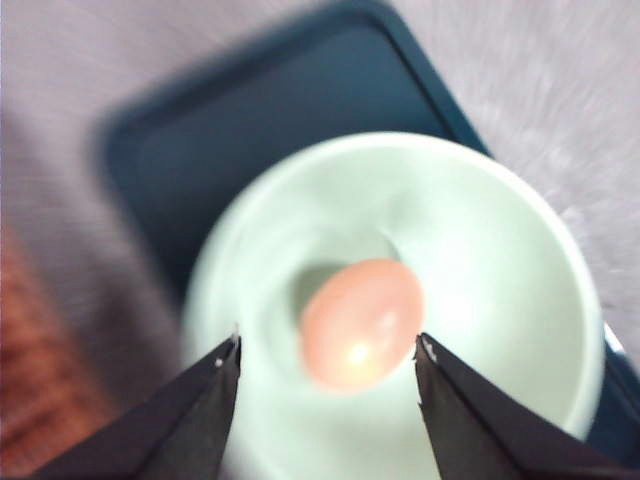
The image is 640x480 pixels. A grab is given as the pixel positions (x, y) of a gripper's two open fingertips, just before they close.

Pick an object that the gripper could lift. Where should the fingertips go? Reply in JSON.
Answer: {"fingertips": [[310, 266], [415, 377]]}

